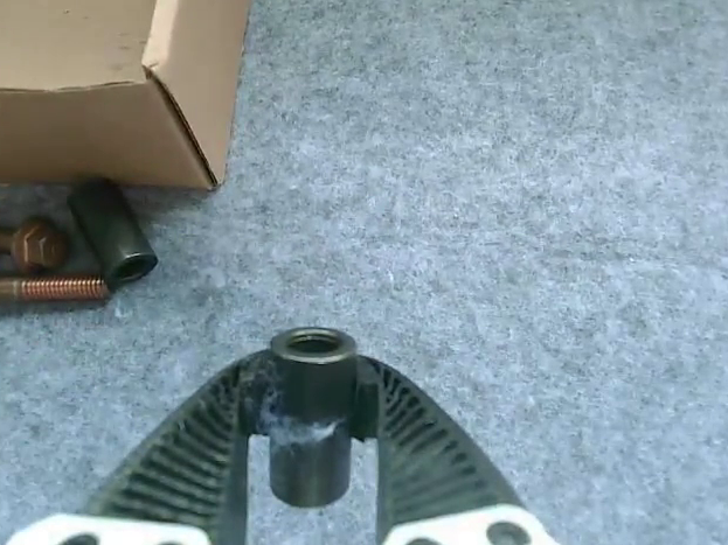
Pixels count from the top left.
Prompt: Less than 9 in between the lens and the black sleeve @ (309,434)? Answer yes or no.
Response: Yes

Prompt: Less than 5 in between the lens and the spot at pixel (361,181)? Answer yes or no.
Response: No

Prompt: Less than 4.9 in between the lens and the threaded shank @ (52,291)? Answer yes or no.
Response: No

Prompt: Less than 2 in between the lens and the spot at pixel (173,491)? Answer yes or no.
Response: No

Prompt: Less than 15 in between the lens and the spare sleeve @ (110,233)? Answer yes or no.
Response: Yes

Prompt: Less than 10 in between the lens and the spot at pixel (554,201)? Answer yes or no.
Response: Yes

